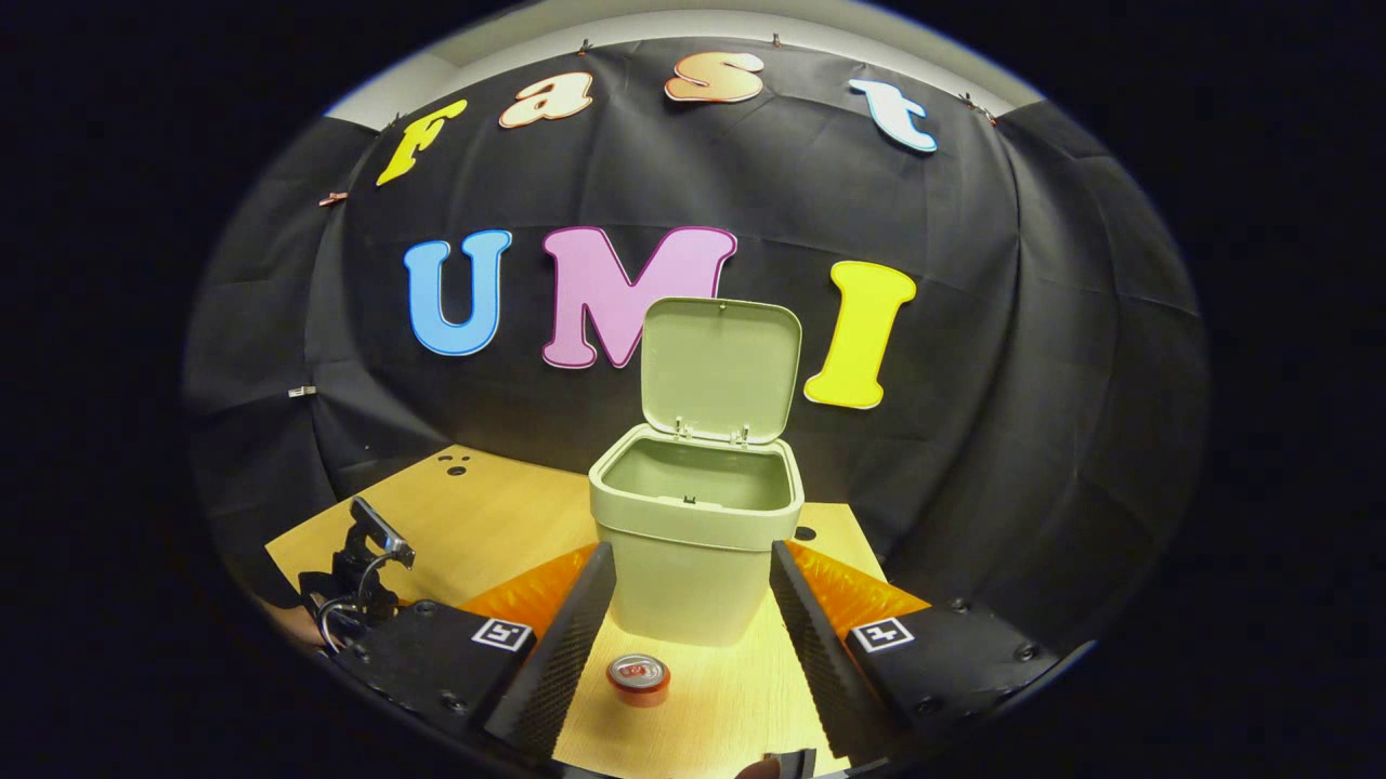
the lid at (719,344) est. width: 19 cm
